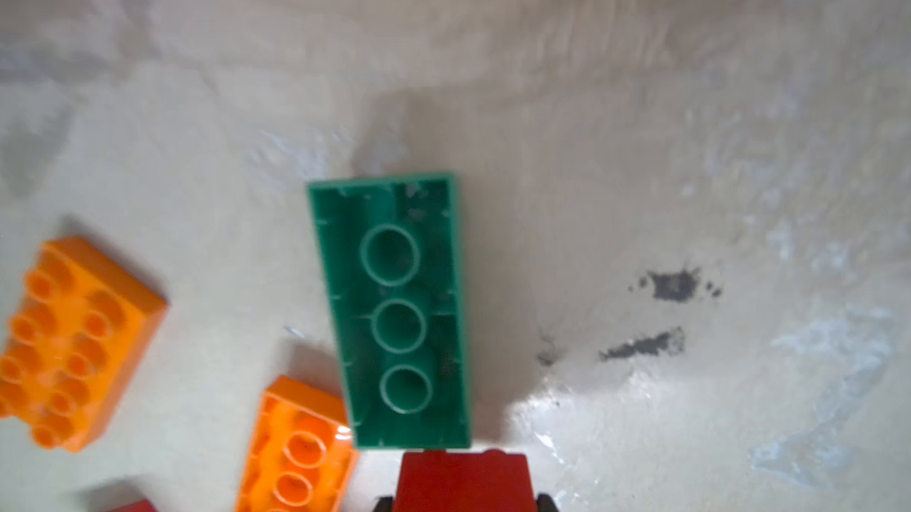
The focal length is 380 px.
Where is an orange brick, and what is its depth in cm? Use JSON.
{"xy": [86, 319], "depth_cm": 10.7}
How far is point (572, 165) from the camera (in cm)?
9.7
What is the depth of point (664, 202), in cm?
9.8
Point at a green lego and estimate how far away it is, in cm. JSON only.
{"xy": [386, 223], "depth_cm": 8.8}
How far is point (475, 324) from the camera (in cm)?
11.3
